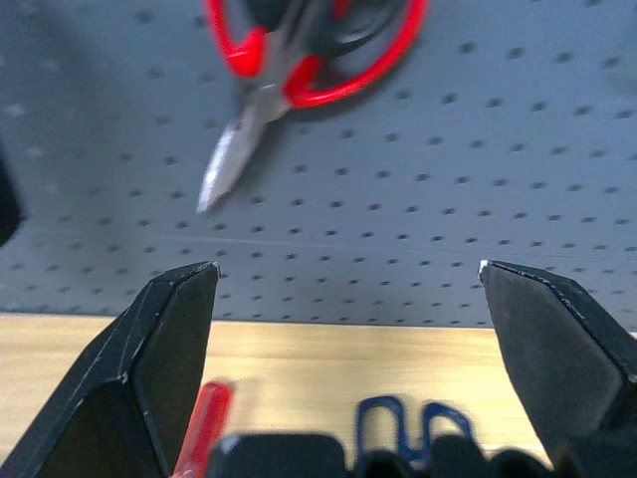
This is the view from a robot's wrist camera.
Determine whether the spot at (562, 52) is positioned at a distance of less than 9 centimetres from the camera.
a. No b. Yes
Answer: a. No
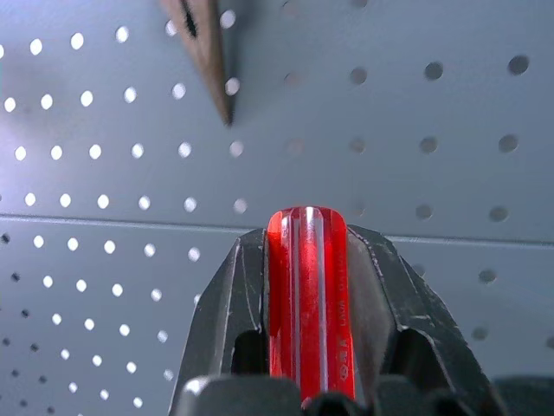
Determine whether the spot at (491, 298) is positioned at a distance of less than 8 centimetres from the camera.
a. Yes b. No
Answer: b. No
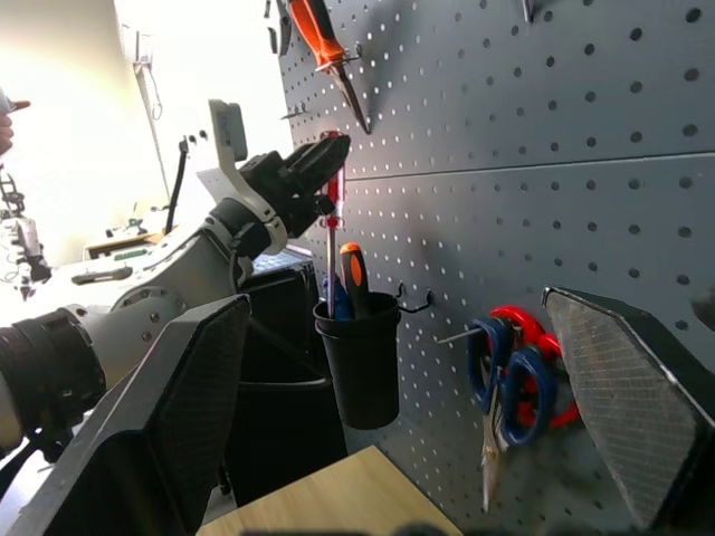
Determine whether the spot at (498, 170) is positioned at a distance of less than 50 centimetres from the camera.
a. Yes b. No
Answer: a. Yes
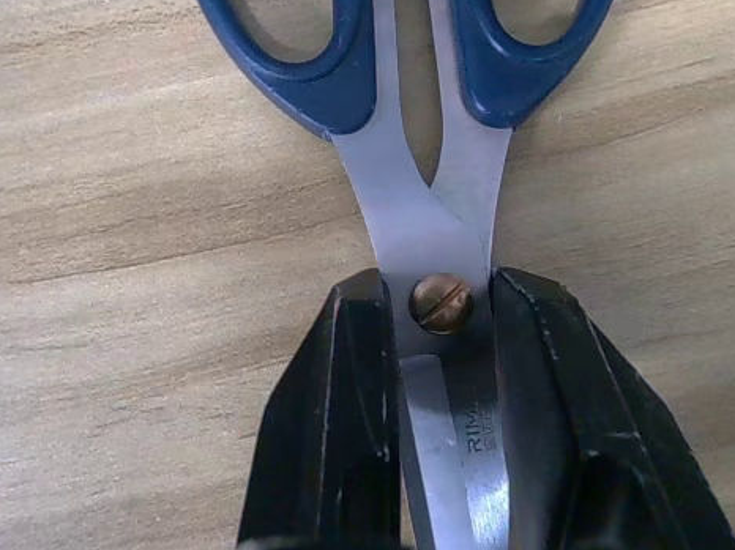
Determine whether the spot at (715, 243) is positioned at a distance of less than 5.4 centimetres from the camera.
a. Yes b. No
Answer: b. No
